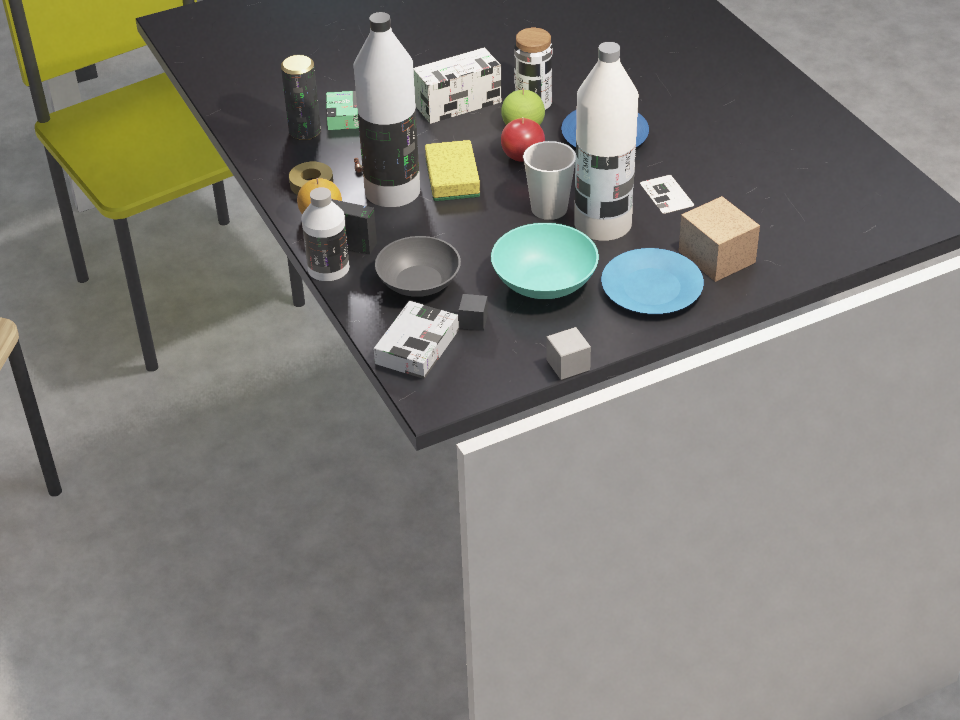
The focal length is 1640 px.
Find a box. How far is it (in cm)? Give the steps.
Location: (457, 85)
Opposite edges: (450, 58), (465, 112)
Apparent size = √((465 − 450)² + (112 − 58)²) = 56 px
Real size ≈ 9.2 cm
Depth = focal length × real size / apparent size = 1640 × 9.2 / 56 = 269.4 cm
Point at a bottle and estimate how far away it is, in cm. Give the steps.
Location: (387, 117)
Opposite edges: (357, 111), (415, 107)
Apparent size = √((415 − 357)² + (111 − 107)²) = 58 px
Real size ≈ 8.7 cm
Depth = focal length × real size / apparent size = 1640 × 8.7 / 58 = 246.0 cm
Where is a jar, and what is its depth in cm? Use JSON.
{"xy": [534, 63], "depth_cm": 265.6}
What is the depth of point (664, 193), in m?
2.557
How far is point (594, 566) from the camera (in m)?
2.246
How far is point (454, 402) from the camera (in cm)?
222.6
